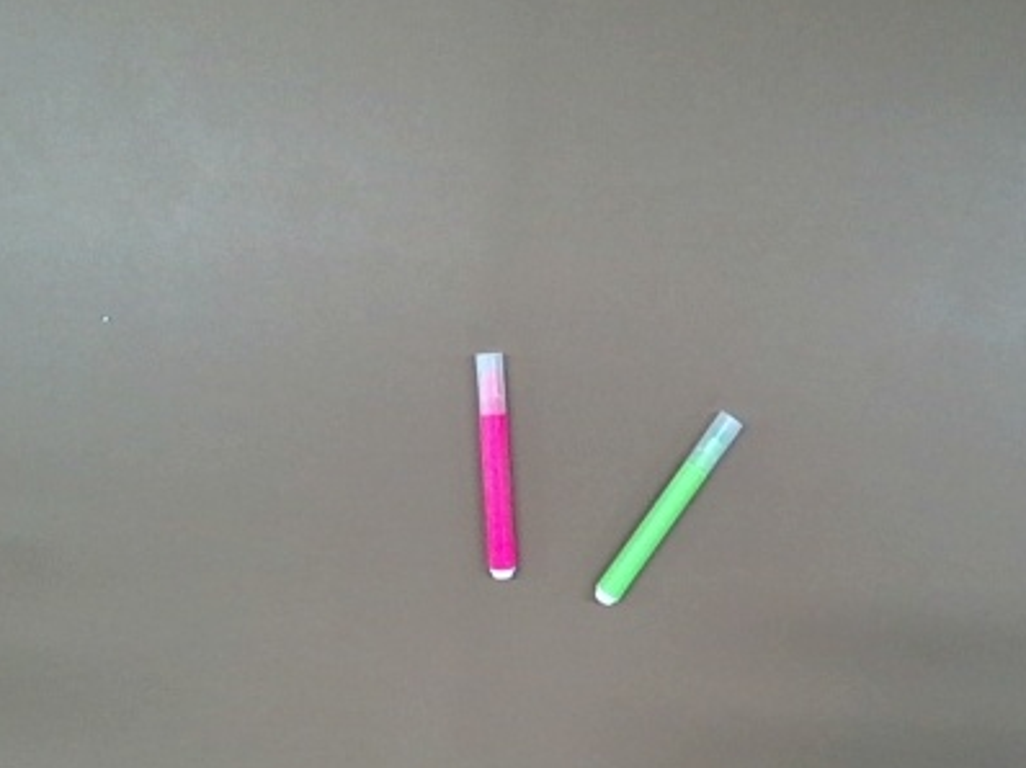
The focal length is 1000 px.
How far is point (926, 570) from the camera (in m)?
0.598
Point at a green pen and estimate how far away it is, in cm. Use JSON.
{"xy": [676, 496], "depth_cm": 58.3}
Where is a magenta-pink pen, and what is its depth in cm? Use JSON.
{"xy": [488, 367], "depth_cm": 57.8}
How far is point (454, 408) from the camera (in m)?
0.588
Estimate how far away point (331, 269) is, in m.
0.576
